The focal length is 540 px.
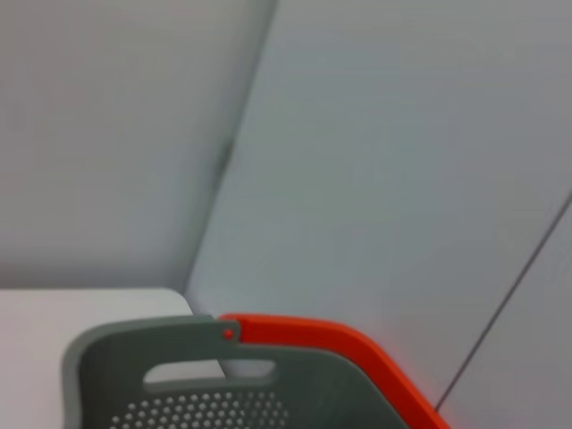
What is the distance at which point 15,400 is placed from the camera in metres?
0.518

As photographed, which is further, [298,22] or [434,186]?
[298,22]

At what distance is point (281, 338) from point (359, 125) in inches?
8.04

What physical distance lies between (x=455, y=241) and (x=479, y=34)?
0.152m

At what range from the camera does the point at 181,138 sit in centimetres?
66.6

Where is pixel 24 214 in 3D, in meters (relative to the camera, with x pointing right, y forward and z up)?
(-0.316, 0.647, 0.002)

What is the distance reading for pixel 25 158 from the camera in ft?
1.999

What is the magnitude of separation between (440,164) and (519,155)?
67 mm

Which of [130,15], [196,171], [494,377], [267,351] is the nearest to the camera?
[494,377]

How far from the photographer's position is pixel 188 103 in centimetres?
64.3

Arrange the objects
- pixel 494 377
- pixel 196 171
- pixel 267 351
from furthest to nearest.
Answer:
pixel 196 171 → pixel 267 351 → pixel 494 377

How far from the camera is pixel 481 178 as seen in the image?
1.279 feet

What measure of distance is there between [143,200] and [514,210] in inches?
18.64

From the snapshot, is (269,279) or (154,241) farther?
(154,241)

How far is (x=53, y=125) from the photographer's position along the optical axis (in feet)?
1.969

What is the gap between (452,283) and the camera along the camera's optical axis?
405mm

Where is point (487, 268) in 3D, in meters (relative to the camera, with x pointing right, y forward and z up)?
(0.137, 0.382, -0.036)

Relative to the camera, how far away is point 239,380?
1.499ft

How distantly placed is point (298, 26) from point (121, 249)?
1.215 ft

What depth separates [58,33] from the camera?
0.549 meters

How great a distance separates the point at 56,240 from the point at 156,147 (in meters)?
0.173

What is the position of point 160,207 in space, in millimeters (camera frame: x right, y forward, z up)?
(-172, 711, 12)

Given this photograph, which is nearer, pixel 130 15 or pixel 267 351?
pixel 267 351
